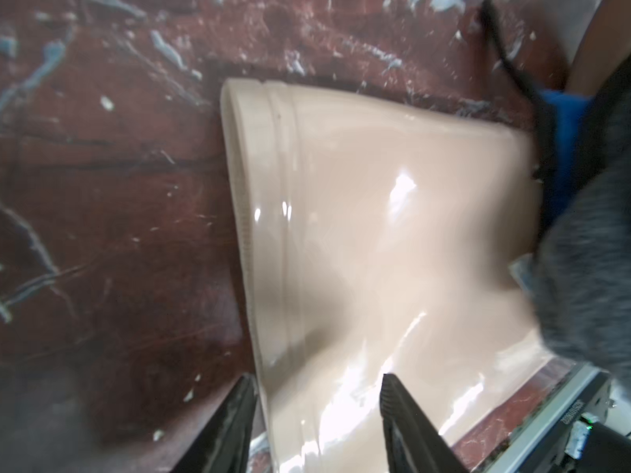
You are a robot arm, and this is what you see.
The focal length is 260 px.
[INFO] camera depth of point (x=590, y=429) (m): 0.281
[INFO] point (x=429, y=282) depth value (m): 0.137
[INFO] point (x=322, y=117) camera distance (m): 0.094
